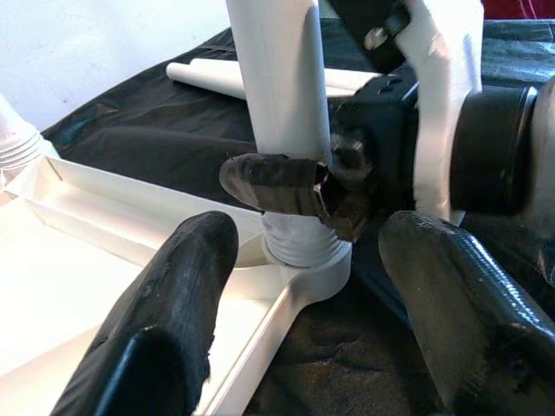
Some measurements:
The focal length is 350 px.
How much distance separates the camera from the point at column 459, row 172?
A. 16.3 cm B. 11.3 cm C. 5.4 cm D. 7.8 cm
B
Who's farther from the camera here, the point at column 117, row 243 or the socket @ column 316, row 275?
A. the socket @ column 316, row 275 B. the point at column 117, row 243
B
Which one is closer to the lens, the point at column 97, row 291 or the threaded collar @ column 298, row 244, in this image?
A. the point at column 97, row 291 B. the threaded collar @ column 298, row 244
B
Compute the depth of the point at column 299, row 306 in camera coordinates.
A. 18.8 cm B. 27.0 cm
A
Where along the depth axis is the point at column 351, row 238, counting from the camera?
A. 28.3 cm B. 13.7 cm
B
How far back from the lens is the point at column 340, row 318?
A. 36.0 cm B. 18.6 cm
B
